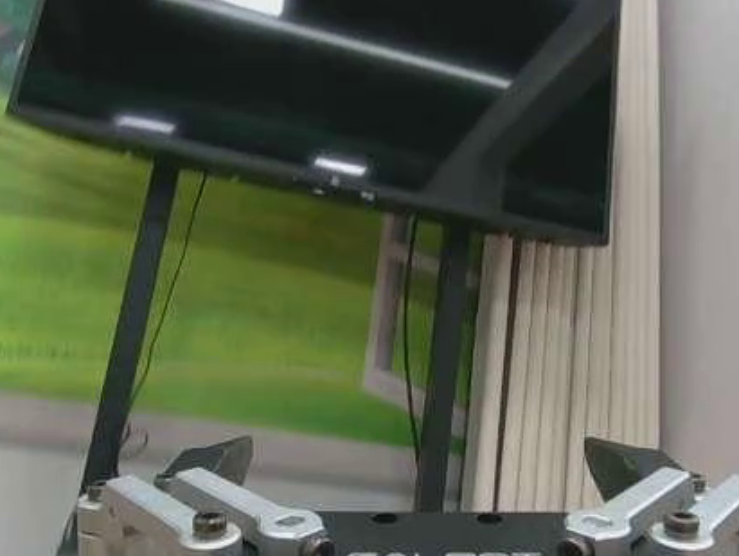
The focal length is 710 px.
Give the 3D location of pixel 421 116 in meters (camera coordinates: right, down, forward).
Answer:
(0.083, -0.258, 1.125)

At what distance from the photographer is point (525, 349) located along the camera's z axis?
1.216m

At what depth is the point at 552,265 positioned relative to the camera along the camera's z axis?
4.151 ft

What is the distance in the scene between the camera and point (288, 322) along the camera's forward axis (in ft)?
4.100

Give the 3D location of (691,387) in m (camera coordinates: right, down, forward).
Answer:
(0.579, 0.198, 1.240)

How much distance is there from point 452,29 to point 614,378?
67.0cm

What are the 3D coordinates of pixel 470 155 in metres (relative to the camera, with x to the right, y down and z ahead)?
(0.162, -0.197, 1.133)

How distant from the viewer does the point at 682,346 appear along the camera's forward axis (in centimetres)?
128.1

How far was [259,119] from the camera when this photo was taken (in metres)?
1.059

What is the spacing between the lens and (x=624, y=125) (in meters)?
1.380

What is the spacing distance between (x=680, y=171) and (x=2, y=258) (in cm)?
125.2

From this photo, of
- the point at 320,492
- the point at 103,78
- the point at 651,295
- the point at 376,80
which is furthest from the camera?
the point at 651,295

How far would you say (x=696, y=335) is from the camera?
125.2cm

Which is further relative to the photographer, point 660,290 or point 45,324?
point 660,290

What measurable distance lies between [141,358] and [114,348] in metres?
0.112

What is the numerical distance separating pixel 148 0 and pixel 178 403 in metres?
0.635

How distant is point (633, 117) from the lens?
138.9 cm

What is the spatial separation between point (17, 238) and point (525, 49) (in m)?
0.907

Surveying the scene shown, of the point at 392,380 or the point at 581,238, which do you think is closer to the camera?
the point at 581,238

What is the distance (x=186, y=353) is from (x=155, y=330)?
64mm

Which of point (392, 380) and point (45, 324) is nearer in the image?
point (45, 324)

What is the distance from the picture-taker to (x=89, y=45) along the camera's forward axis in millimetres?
1023

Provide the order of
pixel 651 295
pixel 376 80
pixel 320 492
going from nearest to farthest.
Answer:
1. pixel 376 80
2. pixel 320 492
3. pixel 651 295
